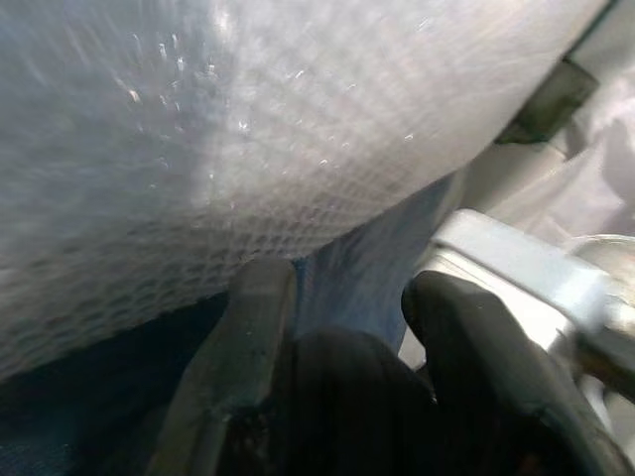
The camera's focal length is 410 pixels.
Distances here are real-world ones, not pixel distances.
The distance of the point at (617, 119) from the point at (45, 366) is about 57.6 centimetres.
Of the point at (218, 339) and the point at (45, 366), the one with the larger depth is the point at (45, 366).
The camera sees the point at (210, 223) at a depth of 12.3 centimetres.
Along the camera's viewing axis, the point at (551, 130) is 51.9 centimetres out.
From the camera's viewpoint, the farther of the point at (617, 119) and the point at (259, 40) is the point at (617, 119).
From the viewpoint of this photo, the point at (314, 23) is 9.2 centimetres away.
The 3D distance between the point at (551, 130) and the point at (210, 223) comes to 53.3 centimetres.
